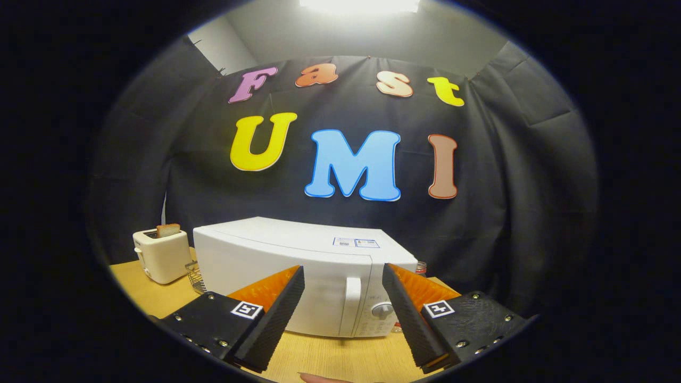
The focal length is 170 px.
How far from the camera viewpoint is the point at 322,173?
2.065 feet

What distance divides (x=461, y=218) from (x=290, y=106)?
94.2 cm

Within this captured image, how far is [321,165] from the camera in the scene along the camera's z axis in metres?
0.63

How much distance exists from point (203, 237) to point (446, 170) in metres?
0.81

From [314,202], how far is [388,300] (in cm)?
46.6

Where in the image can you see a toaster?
(159,255)

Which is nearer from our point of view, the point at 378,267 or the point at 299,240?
the point at 378,267

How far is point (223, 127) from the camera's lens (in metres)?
0.65

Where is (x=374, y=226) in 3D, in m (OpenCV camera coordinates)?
(0.107, 0.118, 0.620)

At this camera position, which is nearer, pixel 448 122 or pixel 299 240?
pixel 299 240

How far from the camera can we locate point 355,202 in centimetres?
62.1

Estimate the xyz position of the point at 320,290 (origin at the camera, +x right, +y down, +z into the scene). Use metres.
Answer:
(-0.038, 0.165, 0.234)

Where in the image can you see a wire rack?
(195,276)

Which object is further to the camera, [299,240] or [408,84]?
[408,84]

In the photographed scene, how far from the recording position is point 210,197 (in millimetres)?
627

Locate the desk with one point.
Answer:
[341,359]

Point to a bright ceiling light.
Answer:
[360, 5]

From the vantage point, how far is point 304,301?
0.23m

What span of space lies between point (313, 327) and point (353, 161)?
1.935ft

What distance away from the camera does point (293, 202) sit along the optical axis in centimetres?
63.0

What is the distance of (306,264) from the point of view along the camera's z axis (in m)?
0.23
